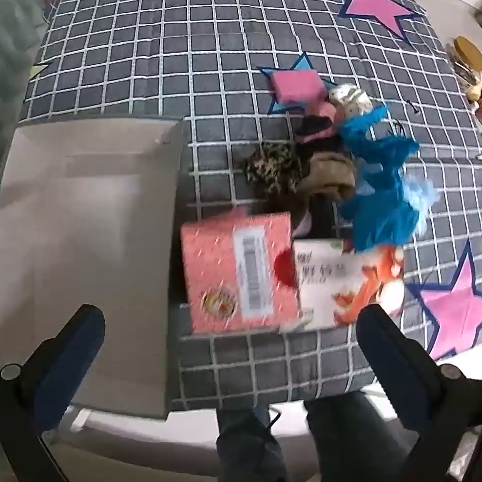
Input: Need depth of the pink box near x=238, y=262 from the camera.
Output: roughly 197 millimeters
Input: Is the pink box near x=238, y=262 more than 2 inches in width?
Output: yes
